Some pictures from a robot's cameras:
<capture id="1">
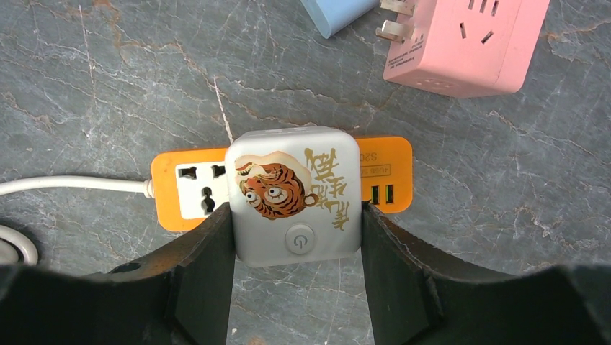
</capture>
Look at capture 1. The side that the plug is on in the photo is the right.
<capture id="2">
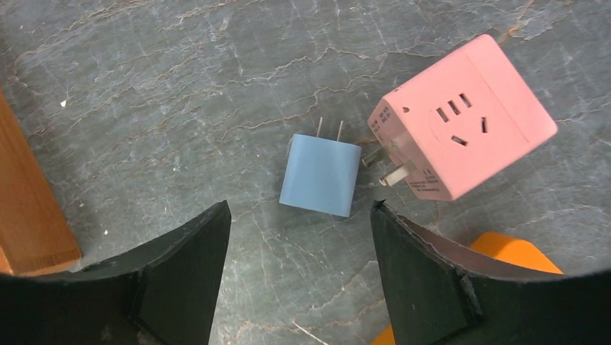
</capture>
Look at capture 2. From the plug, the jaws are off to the left as seen in the photo.
